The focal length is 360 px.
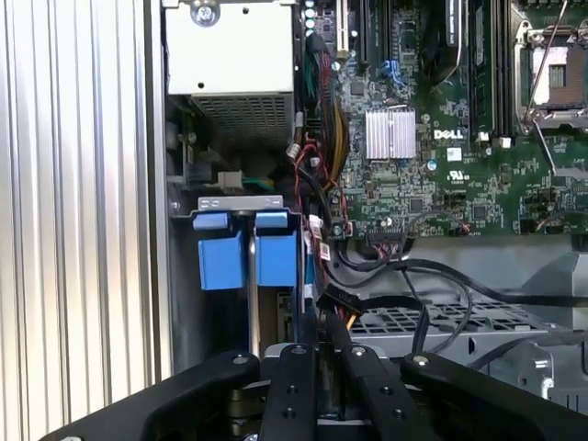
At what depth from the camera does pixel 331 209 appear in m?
0.326

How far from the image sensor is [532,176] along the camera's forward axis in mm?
330

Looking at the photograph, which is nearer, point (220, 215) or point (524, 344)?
point (220, 215)

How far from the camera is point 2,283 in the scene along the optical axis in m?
0.348

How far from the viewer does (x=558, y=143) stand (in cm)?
32.9

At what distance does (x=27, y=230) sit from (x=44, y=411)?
0.178 m

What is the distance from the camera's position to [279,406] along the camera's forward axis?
85mm

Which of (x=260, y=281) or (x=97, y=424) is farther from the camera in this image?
(x=260, y=281)

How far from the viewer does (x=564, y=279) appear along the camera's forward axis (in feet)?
0.834

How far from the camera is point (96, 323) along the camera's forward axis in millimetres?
351

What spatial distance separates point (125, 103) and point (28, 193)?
0.420 feet

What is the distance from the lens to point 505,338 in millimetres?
247

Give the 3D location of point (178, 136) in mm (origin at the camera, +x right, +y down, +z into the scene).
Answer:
(-66, -50, 205)

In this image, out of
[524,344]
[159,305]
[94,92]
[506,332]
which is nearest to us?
[159,305]

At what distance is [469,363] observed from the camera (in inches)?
9.82

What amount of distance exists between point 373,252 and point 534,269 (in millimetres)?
159

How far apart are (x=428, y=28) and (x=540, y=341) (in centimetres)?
25.3

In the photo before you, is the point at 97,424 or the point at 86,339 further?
the point at 86,339

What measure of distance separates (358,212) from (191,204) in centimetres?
16.9

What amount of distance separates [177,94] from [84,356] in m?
0.299

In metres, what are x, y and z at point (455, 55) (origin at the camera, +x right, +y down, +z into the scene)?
(0.116, -0.122, 0.259)

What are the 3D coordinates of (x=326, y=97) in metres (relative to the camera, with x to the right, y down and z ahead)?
(0.022, -0.089, 0.255)

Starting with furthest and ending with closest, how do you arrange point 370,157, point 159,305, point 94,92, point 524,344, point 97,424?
point 94,92 > point 370,157 > point 524,344 > point 159,305 > point 97,424
